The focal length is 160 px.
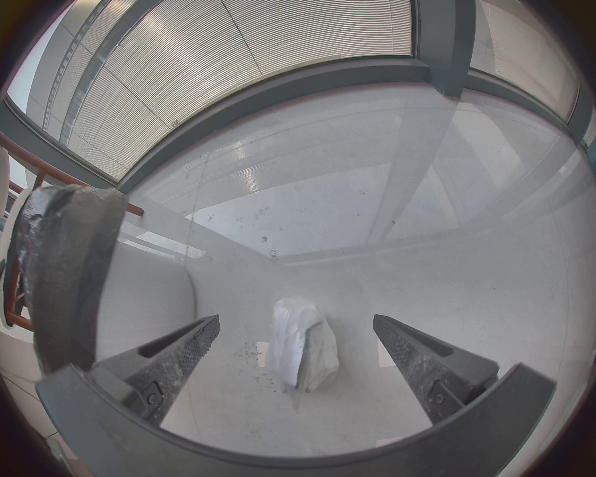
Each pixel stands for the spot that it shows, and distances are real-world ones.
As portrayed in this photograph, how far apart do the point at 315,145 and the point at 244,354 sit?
14.57 inches

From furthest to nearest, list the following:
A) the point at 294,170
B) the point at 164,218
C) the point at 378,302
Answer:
the point at 164,218 > the point at 294,170 > the point at 378,302

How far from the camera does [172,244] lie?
0.317m

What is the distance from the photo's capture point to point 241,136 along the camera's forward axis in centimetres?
36.7

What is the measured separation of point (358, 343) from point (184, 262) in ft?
1.106

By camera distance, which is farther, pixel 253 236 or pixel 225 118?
pixel 225 118

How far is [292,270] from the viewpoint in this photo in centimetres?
22.0

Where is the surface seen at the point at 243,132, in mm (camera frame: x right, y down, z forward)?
(-142, -280, 371)

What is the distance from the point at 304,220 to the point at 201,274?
210mm

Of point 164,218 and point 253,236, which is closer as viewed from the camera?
point 253,236

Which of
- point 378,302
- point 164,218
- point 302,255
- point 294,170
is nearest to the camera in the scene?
point 378,302

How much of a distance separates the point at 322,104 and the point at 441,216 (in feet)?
1.160

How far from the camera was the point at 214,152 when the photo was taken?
0.381 metres

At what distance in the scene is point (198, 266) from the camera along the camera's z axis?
0.273 meters

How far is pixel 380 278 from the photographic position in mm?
183

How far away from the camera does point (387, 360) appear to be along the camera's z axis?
0.148 m

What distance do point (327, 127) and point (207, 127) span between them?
38.2 cm

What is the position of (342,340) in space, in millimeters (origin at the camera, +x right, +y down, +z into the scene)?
(54, 122, 173)

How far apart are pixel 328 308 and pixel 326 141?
0.283 m

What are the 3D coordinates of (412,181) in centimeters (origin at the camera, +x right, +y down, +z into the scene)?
(17.2, -8.6, 20.7)

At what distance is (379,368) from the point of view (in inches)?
5.80

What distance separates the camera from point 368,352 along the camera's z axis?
159 millimetres
